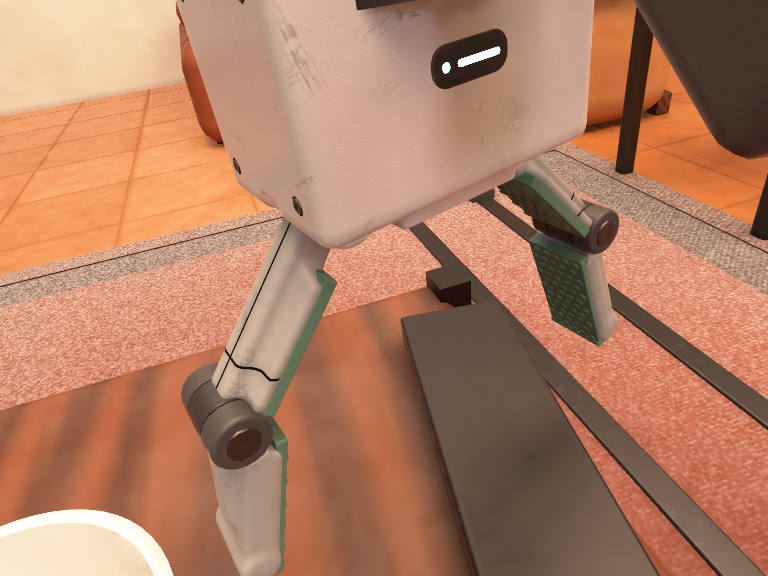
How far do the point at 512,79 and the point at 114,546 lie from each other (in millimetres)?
160

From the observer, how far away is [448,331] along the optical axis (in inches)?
11.62

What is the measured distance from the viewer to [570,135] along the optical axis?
0.420ft

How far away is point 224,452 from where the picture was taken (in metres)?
0.125

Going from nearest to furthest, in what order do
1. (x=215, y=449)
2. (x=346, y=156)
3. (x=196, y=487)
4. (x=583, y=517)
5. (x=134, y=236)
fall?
(x=346, y=156) → (x=215, y=449) → (x=583, y=517) → (x=196, y=487) → (x=134, y=236)

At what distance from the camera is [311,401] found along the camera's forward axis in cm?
28.7

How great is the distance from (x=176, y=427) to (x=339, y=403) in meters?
0.088

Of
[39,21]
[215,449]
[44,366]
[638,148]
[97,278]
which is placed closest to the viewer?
[215,449]

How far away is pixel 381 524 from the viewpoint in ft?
0.730

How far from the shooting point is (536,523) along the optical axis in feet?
0.643

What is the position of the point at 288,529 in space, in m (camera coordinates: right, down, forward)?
(-0.041, 0.103, 0.226)

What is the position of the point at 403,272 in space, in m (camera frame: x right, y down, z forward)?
(0.044, -0.035, 1.191)

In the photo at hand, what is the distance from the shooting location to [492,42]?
0.103 meters

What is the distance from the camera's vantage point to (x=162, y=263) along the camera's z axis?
1376 mm

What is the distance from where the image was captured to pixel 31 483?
0.263m

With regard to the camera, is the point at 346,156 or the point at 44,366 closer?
the point at 346,156

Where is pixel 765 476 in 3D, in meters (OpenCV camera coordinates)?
(0.490, 0.242, 0.680)

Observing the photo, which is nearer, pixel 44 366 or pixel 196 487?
pixel 196 487

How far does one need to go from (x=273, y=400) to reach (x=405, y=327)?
0.588 ft

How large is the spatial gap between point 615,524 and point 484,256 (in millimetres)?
1038

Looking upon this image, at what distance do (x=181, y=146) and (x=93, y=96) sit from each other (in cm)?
163.1

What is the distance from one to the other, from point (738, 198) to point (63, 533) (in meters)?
1.606

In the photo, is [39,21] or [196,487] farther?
[39,21]
